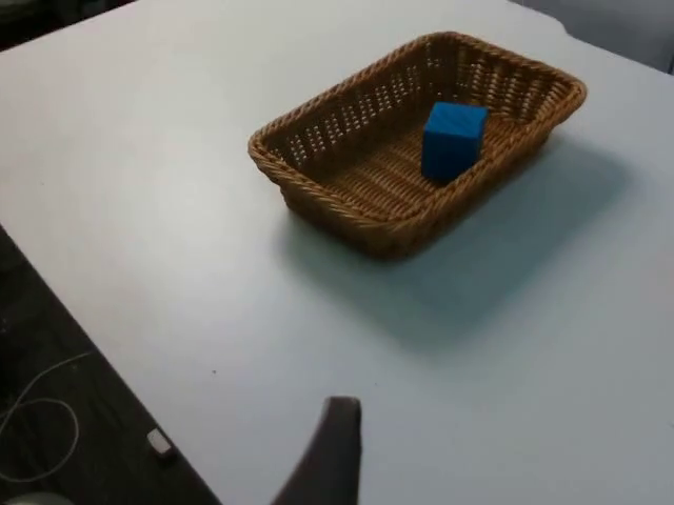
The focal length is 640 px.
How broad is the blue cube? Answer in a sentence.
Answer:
A grasp on the blue cube requires a jaw opening of about 53 mm.
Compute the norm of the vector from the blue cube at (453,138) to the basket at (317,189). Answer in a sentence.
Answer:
Measured point to point, the blue cube and the basket are 144 mm apart.
